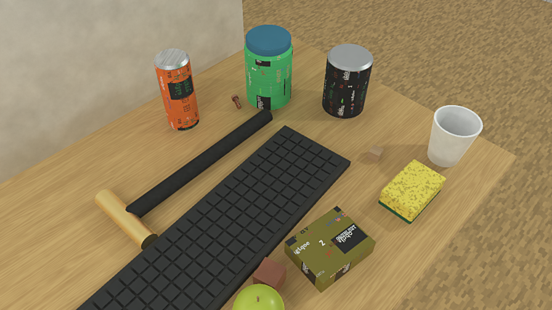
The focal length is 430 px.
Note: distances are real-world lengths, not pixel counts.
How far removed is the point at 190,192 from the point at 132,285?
0.539 ft

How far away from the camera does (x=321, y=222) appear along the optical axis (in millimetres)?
578

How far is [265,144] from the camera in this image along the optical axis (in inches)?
27.27

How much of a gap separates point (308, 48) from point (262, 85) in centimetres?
22.6

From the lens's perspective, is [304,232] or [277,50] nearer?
[304,232]

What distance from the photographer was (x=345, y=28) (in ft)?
8.13

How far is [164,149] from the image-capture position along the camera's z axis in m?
0.70

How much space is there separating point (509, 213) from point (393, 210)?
123.8 centimetres

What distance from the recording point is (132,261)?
1.813 ft

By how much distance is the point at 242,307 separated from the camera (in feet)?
1.56

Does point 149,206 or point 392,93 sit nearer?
point 149,206

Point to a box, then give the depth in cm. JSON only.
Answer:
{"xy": [329, 248], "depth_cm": 55.2}

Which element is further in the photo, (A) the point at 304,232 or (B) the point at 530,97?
(B) the point at 530,97

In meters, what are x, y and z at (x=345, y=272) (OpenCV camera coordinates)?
(0.090, 0.152, 0.556)

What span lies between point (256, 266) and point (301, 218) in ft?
0.32

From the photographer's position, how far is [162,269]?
543 mm

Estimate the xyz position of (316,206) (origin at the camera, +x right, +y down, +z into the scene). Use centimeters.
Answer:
(6.0, 7.5, 63.0)

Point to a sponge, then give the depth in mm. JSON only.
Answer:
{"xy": [411, 190], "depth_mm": 610}

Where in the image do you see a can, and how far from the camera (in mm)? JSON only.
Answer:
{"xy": [177, 88], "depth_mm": 661}

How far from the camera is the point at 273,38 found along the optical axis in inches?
27.22

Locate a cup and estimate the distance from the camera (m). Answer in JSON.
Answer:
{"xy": [448, 143], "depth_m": 0.636}
